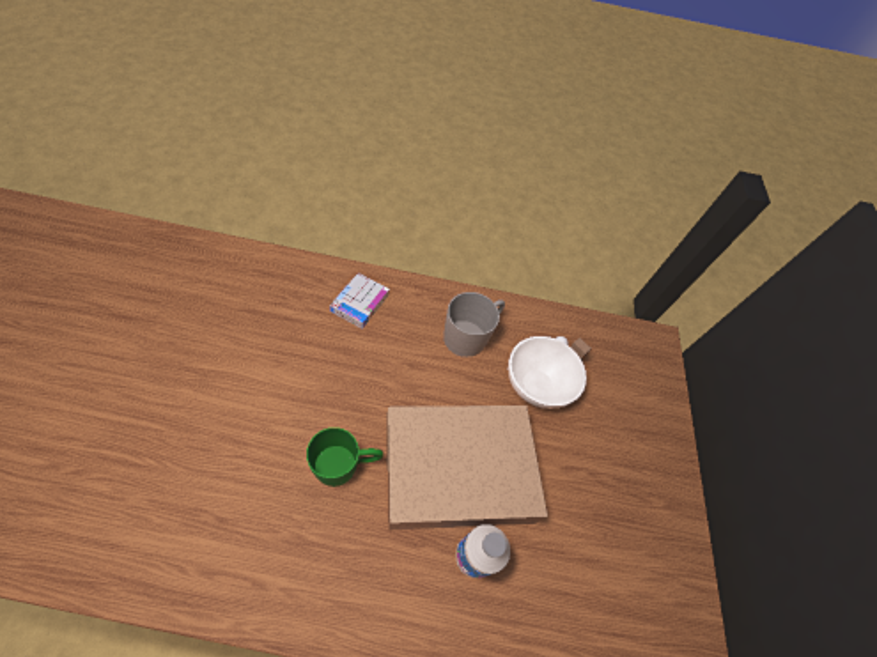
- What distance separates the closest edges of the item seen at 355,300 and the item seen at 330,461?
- About 0.238 m.
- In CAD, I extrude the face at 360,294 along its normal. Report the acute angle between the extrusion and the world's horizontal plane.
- About 90°.
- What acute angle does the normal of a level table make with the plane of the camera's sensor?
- About 56°.
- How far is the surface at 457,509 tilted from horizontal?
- About 0°.
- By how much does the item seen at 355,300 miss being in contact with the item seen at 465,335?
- About 0.139 m.
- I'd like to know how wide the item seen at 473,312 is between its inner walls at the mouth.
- About 0.093 m.
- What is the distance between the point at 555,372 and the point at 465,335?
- About 0.207 m.
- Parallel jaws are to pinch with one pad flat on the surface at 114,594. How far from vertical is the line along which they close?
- About 0°.
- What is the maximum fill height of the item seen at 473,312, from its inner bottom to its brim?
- About 0.089 m.
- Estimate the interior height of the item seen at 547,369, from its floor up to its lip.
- About 0.057 m.
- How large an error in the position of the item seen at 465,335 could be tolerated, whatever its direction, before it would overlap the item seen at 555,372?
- About 0.049 m.
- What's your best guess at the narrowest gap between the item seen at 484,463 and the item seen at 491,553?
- About 0.012 m.
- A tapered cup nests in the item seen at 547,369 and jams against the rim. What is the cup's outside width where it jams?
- About 0.136 m.
